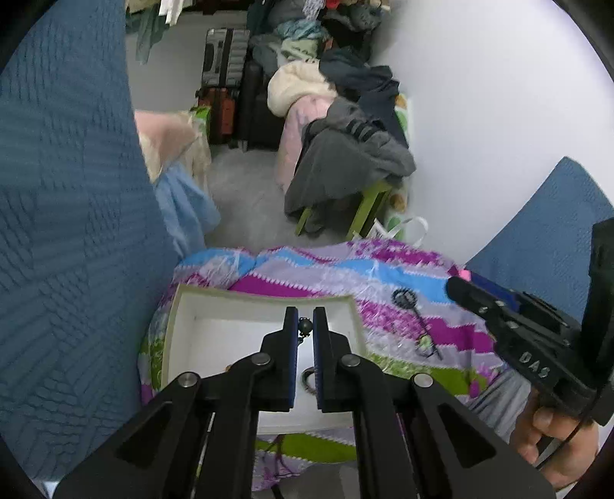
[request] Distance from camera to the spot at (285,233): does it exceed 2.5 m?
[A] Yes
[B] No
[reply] B
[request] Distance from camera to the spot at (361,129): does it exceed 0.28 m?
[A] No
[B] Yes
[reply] B
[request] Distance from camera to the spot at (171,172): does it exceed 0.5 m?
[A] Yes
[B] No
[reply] B
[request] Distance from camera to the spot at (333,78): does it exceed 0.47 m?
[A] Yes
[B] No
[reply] A
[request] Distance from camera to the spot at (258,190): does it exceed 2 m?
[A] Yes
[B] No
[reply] B
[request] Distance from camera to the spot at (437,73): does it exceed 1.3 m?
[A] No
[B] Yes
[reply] A
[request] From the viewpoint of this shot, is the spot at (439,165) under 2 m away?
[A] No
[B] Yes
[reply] B
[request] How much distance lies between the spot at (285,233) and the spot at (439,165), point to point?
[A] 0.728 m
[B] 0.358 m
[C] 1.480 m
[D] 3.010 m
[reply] A
